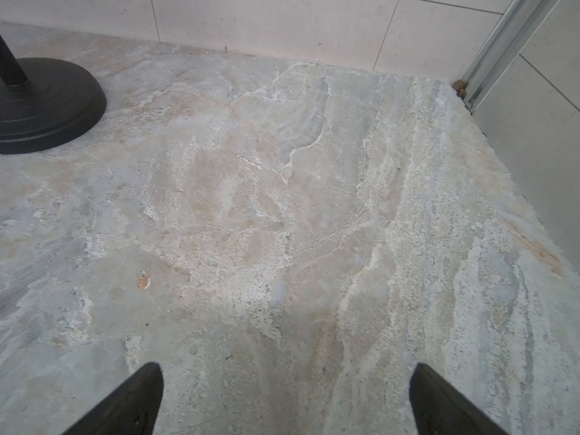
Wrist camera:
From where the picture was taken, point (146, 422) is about 8.0 cm away.
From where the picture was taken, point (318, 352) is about 15.7 cm away.
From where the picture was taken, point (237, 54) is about 36.8 cm away.
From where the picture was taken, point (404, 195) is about 25.3 cm away.
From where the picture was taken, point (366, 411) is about 14.4 cm away.
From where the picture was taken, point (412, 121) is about 33.5 cm away.
